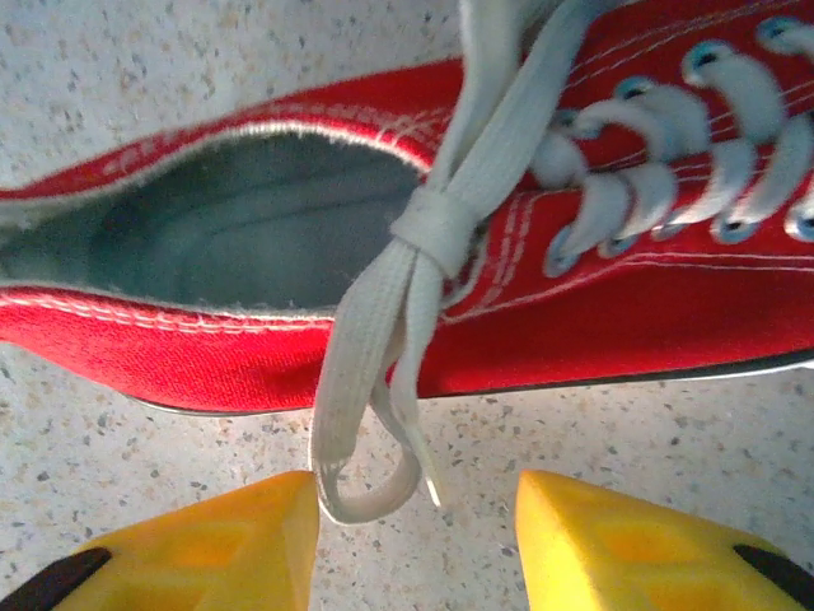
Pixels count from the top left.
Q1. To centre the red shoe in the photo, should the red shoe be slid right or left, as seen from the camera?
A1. left

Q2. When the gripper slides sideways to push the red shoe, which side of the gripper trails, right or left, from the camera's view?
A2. left

